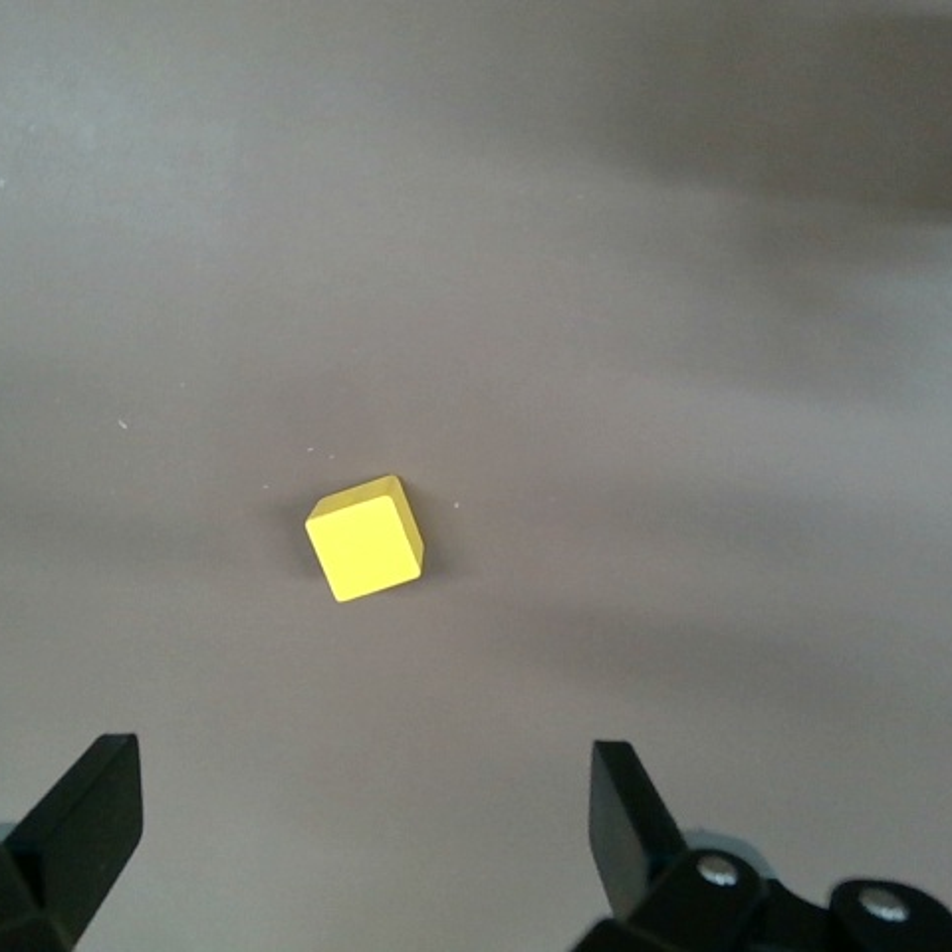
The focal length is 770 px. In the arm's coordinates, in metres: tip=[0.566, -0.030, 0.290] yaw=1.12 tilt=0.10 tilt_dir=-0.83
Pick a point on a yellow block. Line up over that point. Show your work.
Yellow block: at (363, 530)
Spot straight below the gripper: (417, 479)
Offset right in the image: about -0.027 m
Offset up in the image: about -0.016 m
Image right, in the arm's axes = (cos(yaw), sin(yaw)) = (cos(1.12), sin(1.12)) = (0.436, 0.900)
Image up, in the arm's axes = (-sin(yaw), cos(yaw)) = (-0.900, 0.436)
Move = offset right * image right + offset up * image up = -0.027 * (0.436, 0.900) + (-0.016) * (-0.900, 0.436) = (0.003, -0.031) m
Goal = tip + move = (0.566, -0.030) + (0.003, -0.031) = (0.569, -0.061) m
Length of the move = sqrt(0.003^2 + (-0.031)^2) = 0.031 m
Already lined up (within 0.02 m)? 0.031 >= 0.02, so no
